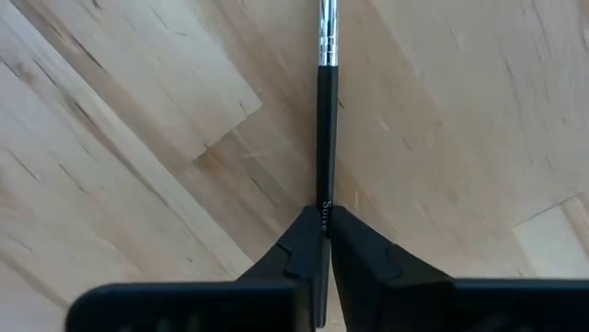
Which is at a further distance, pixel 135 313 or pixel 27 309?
pixel 27 309

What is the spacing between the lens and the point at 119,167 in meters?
0.100

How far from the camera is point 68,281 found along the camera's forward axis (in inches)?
4.75

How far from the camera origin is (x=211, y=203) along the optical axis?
0.338ft

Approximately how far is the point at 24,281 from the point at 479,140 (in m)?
0.179

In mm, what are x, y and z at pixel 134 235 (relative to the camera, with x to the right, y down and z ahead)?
(-61, 26, 110)

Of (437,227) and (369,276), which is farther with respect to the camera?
(437,227)

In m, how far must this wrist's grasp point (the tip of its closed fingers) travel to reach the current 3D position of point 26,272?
0.125

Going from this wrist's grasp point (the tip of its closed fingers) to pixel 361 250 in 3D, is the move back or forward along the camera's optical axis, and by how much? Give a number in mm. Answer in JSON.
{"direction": "back", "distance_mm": 37}

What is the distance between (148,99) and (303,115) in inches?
1.87

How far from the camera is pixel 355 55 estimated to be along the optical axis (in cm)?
8.3

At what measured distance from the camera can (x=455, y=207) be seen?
0.321 feet

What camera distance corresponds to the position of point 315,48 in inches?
3.27

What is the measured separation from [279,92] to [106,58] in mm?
52

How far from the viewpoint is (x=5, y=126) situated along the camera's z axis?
98mm

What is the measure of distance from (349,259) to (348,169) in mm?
29

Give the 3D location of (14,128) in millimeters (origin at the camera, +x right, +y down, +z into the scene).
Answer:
(-94, -12, 98)

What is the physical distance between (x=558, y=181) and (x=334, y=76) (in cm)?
7.7

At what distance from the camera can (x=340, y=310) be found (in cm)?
11.7

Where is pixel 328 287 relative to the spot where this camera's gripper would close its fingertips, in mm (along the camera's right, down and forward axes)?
(0, 27, 4)

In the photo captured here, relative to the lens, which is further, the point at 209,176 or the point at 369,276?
the point at 209,176

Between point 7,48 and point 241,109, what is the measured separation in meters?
0.071

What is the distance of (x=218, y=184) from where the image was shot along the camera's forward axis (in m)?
0.100

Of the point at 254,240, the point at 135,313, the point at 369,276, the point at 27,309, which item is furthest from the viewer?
the point at 27,309

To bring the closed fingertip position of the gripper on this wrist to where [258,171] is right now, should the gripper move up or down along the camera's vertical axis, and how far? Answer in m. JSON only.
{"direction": "up", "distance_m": 0.017}

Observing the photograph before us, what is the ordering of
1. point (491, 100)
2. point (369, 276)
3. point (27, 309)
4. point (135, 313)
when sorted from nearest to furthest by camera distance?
point (135, 313)
point (369, 276)
point (491, 100)
point (27, 309)

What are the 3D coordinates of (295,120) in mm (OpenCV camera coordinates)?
(-1, -14, 91)
